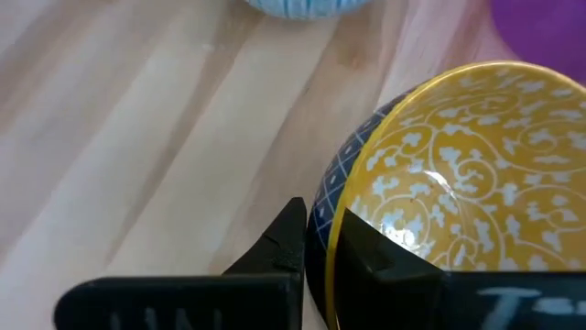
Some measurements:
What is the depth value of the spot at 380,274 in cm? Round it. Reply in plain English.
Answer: About 6 cm.
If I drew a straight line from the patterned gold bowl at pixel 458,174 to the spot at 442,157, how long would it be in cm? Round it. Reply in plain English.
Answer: ~1 cm
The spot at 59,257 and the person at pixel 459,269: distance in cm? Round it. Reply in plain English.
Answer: There isn't a person in this view.
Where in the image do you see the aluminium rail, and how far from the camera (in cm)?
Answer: This photo doesn't show any aluminium rail.
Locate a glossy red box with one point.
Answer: I don't see any glossy red box in this image.
